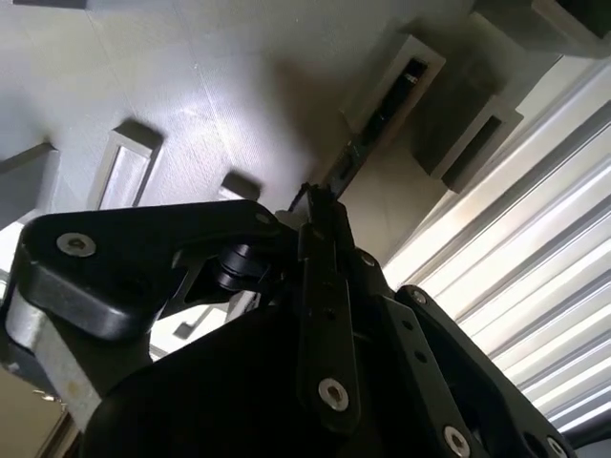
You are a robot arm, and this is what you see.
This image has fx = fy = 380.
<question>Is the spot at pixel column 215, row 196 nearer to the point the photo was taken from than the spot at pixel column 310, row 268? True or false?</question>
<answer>false</answer>
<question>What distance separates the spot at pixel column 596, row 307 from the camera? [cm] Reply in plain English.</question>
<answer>It's roughly 21.1 centimetres from the lens.</answer>
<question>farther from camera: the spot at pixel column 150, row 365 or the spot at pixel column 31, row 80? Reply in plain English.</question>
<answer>The spot at pixel column 31, row 80, it's more distant.</answer>
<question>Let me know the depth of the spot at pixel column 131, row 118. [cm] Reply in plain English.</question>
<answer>Close to 15.4 centimetres.</answer>
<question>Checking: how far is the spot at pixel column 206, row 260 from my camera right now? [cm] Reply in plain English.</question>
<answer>That's 10.2 centimetres.</answer>
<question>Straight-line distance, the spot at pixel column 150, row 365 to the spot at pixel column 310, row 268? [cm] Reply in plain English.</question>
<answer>Roughly 4.5 centimetres.</answer>
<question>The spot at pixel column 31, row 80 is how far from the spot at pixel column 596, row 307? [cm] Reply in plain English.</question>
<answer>Straight line: 29.8 centimetres.</answer>
